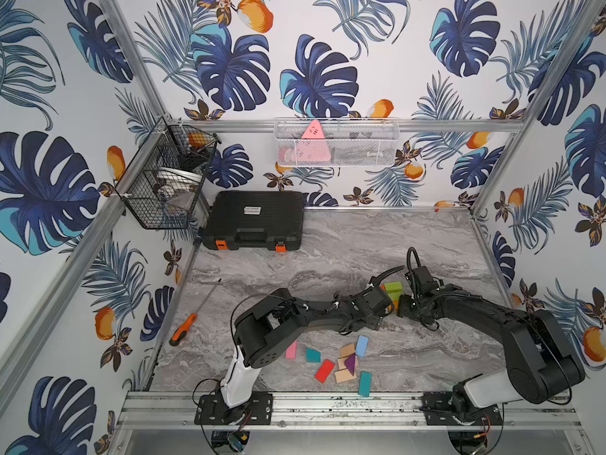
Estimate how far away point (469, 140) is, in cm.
101.8
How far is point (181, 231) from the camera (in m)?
1.091
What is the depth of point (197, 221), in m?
1.220
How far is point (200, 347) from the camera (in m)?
0.871
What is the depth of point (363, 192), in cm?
122.4
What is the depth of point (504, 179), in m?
1.096
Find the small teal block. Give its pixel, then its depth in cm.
(313, 355), 85.7 cm
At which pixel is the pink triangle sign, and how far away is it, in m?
(313, 147), 0.882 m
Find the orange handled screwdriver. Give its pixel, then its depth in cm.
(178, 336), 86.5 cm
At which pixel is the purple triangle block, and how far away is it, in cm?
(350, 361), 80.9 cm
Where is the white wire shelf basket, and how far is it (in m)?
(374, 141), 0.863 m
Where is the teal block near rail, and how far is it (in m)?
(364, 388), 0.795 m
